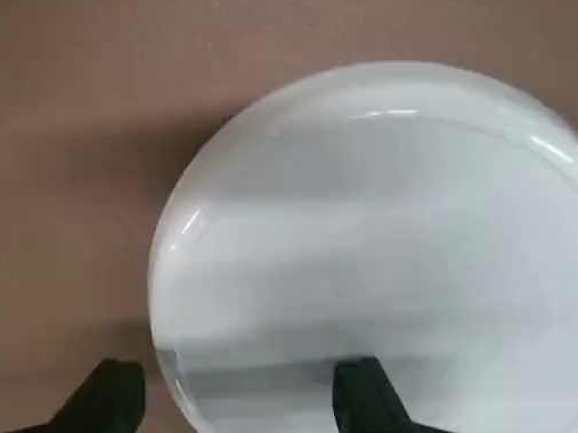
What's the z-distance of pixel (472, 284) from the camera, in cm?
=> Looks like 14.4 cm.
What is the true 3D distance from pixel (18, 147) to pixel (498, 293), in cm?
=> Best guess: 17.8 cm.
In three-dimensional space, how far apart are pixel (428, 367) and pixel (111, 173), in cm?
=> About 13.4 cm, straight-line.
